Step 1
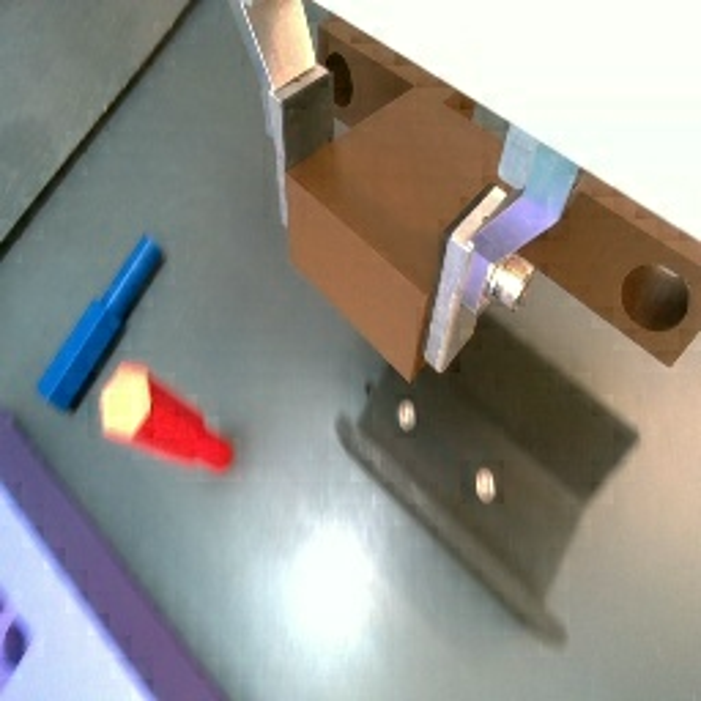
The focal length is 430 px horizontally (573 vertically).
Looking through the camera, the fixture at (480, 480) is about 23 centimeters away.
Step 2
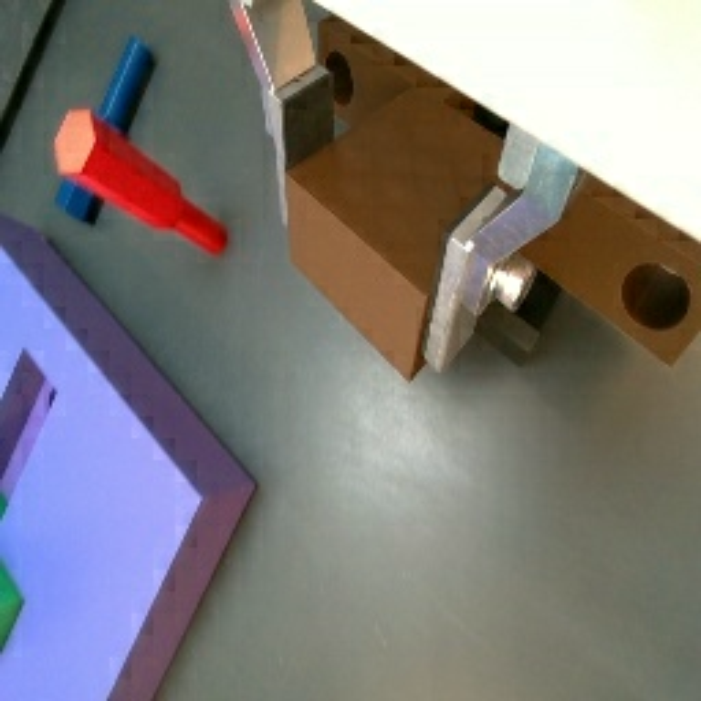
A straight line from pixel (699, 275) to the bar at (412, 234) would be 10 centimeters long.
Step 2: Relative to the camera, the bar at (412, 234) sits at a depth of 14 centimeters.
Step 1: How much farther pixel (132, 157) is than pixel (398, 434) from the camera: 8 centimeters.
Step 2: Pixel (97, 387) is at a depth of 22 centimeters.
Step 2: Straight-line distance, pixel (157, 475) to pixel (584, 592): 20 centimeters.
